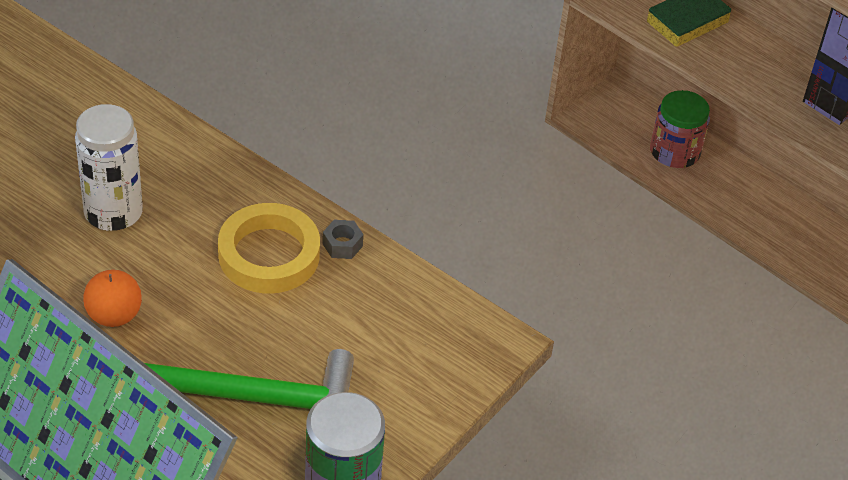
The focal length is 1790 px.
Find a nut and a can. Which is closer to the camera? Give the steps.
Nut: at (340, 246), depth ~ 193.6 cm
Can: at (344, 438), depth ~ 166.0 cm
Comparison: 166.0 < 193.6
Closer to the camera: can
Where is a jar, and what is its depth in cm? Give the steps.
Pixel: (109, 167)
Endpoints: (79, 170), (138, 164)
Apparent size = sqrt((138 - 79)**2 + (170 - 164)**2) = 59 px
True size ~ 6.2 cm
Depth = focal length * true size / apparent size = 1790 * 6.2 / 59 = 188.1 cm
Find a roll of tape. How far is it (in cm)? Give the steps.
Pixel: (275, 274)
Endpoints: (218, 248), (319, 248)
Apparent size = 319 - 218 = 101 px
True size ~ 10.8 cm
Depth = focal length * true size / apparent size = 1790 * 10.8 / 101 = 191.4 cm
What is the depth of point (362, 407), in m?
1.684
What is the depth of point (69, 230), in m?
1.954
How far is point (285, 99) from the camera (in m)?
3.093
